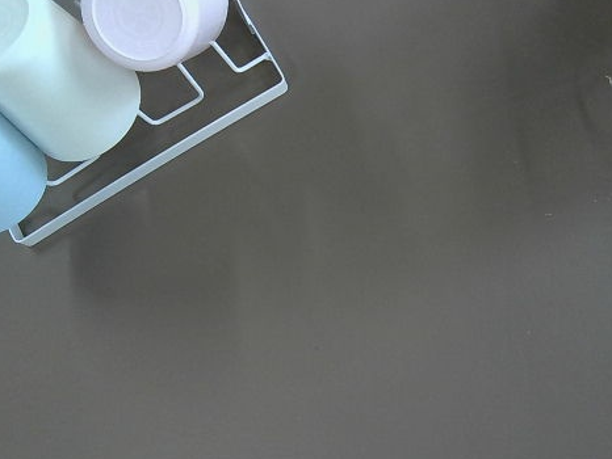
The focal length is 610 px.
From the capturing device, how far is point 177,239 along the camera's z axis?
1.441 ft

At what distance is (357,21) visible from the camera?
454 mm

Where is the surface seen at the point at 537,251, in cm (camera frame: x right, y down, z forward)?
(15.3, 1.4, 39.9)

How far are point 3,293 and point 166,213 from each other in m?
0.13

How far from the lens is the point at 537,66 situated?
1.397 feet

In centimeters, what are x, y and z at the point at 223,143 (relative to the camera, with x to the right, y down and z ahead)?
(-6.0, -6.3, 45.0)

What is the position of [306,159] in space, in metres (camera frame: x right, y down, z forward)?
(0.001, -0.050, 0.437)

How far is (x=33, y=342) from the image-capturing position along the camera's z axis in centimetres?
43.9

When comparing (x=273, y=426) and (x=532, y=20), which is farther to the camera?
(x=532, y=20)

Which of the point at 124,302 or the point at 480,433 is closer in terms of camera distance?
the point at 480,433

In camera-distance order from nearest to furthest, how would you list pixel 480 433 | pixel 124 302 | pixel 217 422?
pixel 480 433 < pixel 217 422 < pixel 124 302

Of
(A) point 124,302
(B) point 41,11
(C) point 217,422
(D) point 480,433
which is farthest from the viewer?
(A) point 124,302

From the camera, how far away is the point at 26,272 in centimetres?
45.1

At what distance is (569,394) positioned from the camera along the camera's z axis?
37.8 centimetres

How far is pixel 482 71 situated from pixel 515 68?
0.074ft

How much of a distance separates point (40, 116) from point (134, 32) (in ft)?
0.23

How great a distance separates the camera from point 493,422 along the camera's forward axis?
0.38 m

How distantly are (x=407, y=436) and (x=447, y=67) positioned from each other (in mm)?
256

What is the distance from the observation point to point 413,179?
423 millimetres

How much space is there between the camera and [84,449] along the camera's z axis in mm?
417

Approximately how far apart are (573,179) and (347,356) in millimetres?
193

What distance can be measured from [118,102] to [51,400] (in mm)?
218

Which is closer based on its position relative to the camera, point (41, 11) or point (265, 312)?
point (41, 11)
